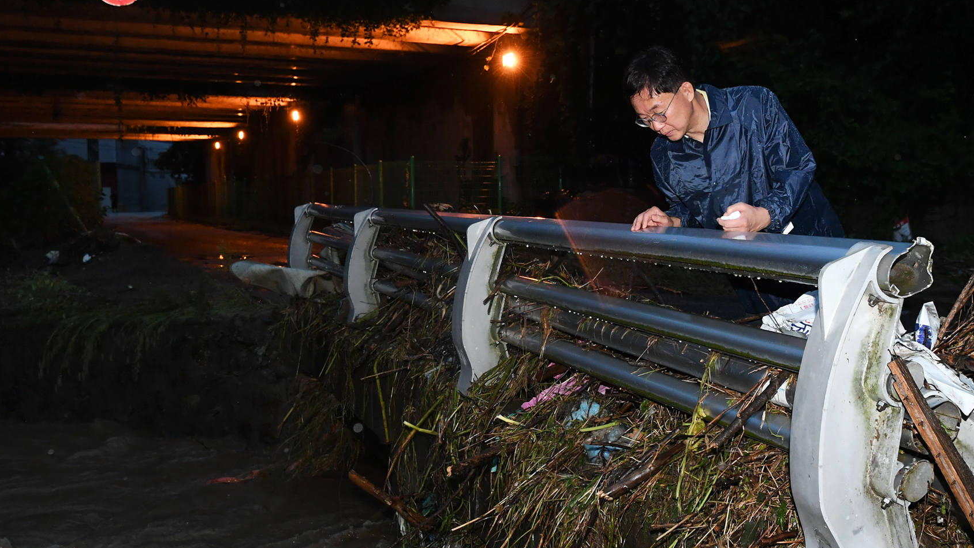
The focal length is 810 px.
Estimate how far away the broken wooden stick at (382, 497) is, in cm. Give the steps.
Opposite edges: (349, 471), (423, 523)
True size: about 41.2 cm
Apparent size = sqrt((423 - 349)^2 + (523 - 471)^2) = 90 px
Distance from the camera = focal length * true size / apparent size = 810 * 41.2 / 90 = 370.8 cm
